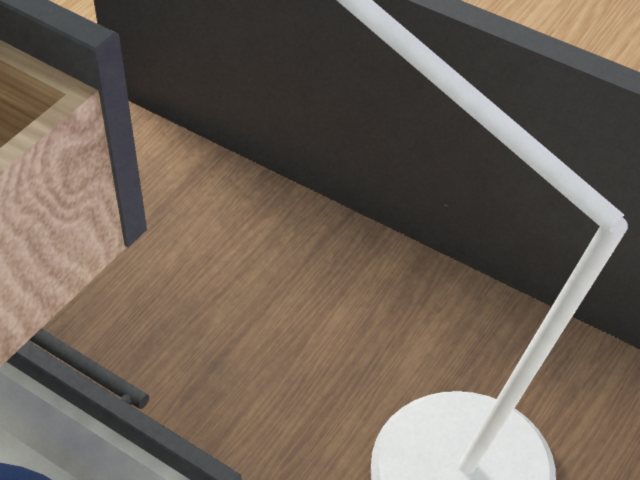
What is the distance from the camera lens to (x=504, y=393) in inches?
30.26

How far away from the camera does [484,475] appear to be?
0.858 metres

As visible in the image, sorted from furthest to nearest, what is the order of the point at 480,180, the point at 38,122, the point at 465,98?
the point at 480,180 > the point at 465,98 > the point at 38,122

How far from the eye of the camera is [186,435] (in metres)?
0.899

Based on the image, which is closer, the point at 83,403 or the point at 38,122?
the point at 38,122

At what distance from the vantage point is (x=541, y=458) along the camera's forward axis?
2.844ft

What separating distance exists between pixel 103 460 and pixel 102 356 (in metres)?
0.150

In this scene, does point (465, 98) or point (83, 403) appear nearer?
point (465, 98)

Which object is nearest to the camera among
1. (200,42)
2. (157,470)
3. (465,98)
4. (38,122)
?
(38,122)

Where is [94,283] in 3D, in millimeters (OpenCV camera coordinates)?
(-175, 34, 989)

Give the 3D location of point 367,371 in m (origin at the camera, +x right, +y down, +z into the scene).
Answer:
(0.035, 0.097, 0.936)

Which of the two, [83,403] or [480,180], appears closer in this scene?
[83,403]

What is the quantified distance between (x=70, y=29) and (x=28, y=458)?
1.605 feet

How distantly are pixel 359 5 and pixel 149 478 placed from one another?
32.0cm

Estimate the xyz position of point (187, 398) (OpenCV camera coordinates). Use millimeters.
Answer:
(-96, 114, 919)

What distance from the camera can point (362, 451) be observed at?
89.1cm

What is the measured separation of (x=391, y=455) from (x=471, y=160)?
0.226m

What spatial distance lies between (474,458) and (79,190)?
0.443 m

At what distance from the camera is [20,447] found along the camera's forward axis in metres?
0.874

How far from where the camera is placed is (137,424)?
765mm

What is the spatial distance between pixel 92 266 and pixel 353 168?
0.535 meters

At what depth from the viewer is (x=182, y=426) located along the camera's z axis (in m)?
0.904

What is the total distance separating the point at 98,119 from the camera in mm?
463
